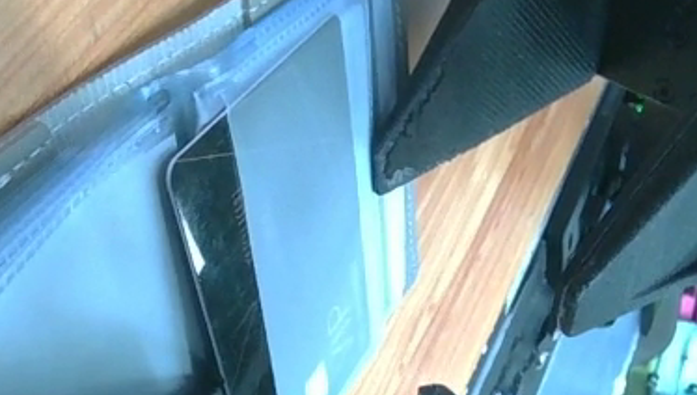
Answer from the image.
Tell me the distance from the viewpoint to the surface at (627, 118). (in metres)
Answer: 0.438
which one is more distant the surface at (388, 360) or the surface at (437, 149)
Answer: surface at (388, 360)
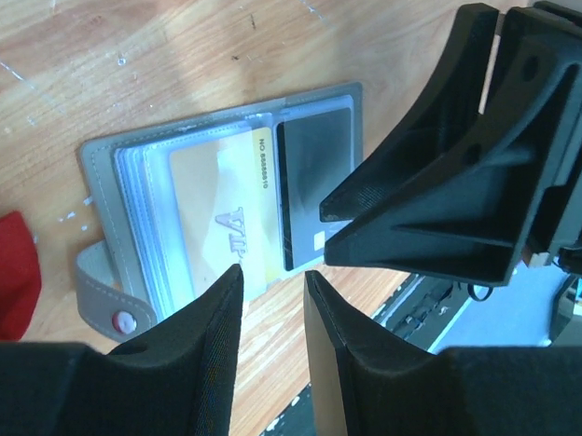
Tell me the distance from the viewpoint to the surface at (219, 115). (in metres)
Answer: 0.184
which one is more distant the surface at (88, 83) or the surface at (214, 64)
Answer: surface at (214, 64)
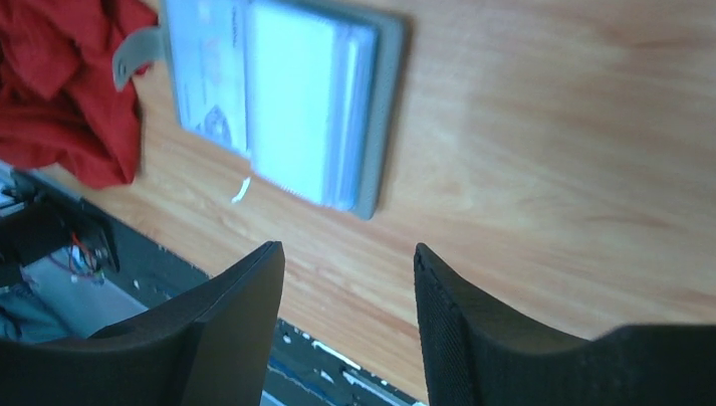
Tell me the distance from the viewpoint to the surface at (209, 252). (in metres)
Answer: 0.366
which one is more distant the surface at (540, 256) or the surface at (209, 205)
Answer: surface at (209, 205)
